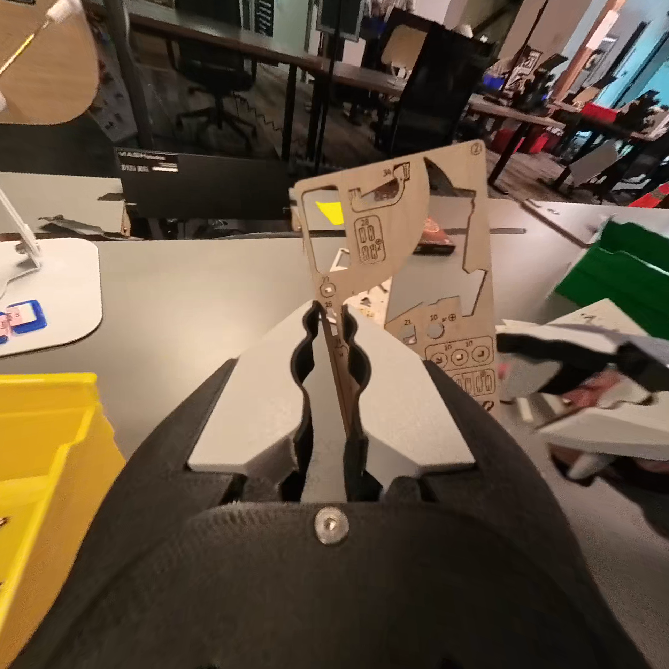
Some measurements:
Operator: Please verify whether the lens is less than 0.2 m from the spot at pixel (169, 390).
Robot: no
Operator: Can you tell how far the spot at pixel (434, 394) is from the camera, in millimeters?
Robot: roughly 82 mm
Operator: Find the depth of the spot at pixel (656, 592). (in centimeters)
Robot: roughly 22.3 cm
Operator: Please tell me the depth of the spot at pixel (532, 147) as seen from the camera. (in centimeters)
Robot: roughly 498.4 cm
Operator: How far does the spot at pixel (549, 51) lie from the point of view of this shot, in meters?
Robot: roughly 4.818 m
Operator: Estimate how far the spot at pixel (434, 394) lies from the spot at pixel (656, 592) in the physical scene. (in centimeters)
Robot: roughly 32.7 cm
